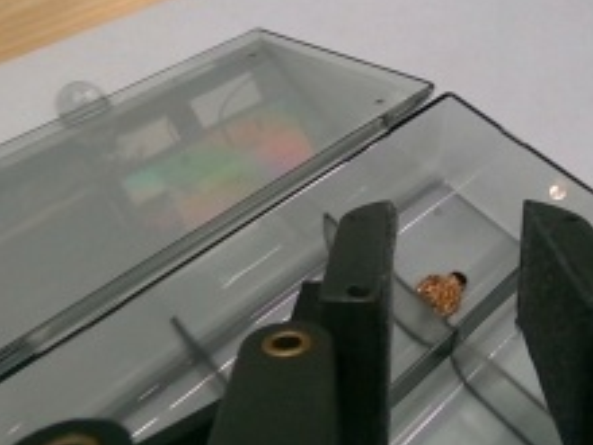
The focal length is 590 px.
distance camera to the spot at <106, 173> ... 24.5 centimetres
the lid near <95, 206> depth estimate ... 23.7 centimetres
the spot at <451, 292> distance from lens ... 19.6 centimetres
how much farther the spot at <41, 49> is than the spot at <206, 230> ... 12.4 centimetres
sensor-to-spot at <181, 1> distance ... 32.2 centimetres
